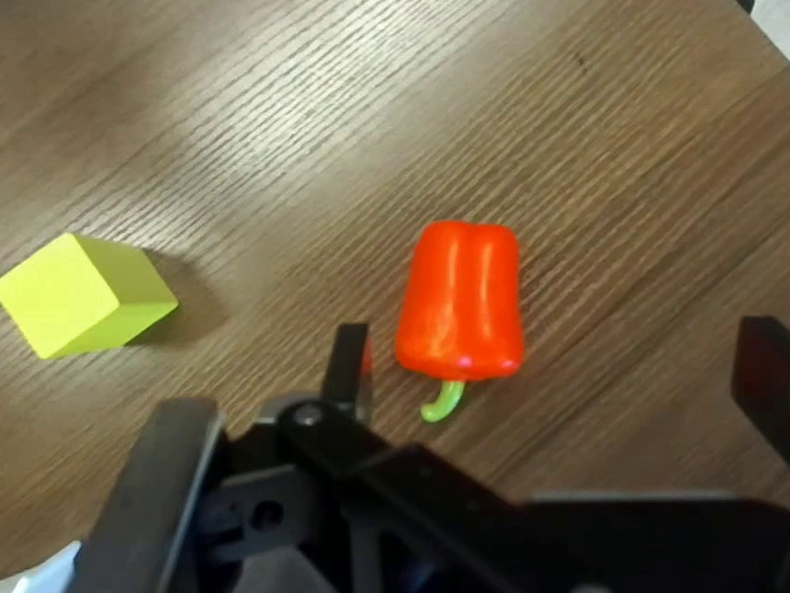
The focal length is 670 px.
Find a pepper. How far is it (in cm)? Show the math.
Location: (462, 305)
Edges: (459, 222), (459, 399)
Size in the image = 399 - 222 = 177 px
Real size ≈ 6.7 cm
Depth = focal length · real size / size in the image = 670 · 6.7 / 177 = 25.4 cm
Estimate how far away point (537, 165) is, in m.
0.283
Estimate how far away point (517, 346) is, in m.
0.248
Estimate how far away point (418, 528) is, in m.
0.083
